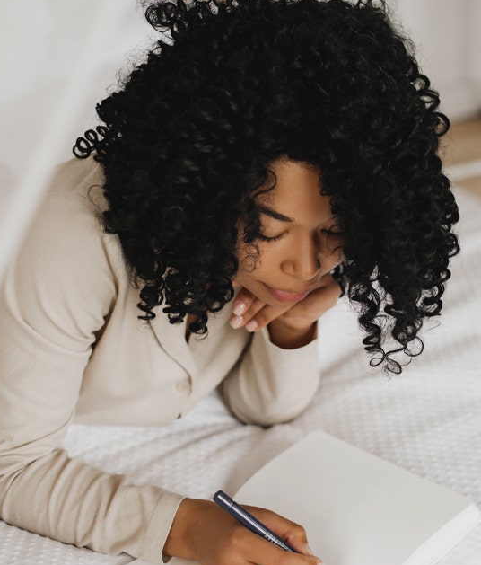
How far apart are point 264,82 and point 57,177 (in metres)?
0.30

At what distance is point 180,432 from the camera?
4.17 feet

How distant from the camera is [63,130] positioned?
0.82m

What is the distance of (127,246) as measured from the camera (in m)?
1.00

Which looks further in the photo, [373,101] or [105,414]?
[105,414]

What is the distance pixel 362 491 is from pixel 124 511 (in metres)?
0.28

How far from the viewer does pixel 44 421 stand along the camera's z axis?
101 cm

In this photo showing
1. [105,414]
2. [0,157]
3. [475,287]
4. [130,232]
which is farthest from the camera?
[475,287]

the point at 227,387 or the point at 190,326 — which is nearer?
the point at 190,326

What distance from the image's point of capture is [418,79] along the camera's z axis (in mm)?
990

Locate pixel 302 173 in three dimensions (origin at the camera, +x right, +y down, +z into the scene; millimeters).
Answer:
(58, -100, 893)

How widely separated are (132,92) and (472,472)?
23.9 inches

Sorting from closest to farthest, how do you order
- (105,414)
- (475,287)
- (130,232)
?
(130,232), (105,414), (475,287)

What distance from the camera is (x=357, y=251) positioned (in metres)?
0.93

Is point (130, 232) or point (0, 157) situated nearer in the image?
point (0, 157)

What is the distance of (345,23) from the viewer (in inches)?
35.6

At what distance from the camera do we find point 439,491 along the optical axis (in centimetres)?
110

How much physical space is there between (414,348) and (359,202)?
361mm

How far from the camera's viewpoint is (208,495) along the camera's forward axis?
44.6 inches

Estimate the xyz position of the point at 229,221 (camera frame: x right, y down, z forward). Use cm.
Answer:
(-1, -6, 92)

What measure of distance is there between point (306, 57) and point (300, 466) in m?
0.50

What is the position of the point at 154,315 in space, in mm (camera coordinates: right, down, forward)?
(-90, 35, 1016)

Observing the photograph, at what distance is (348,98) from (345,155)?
0.05 m
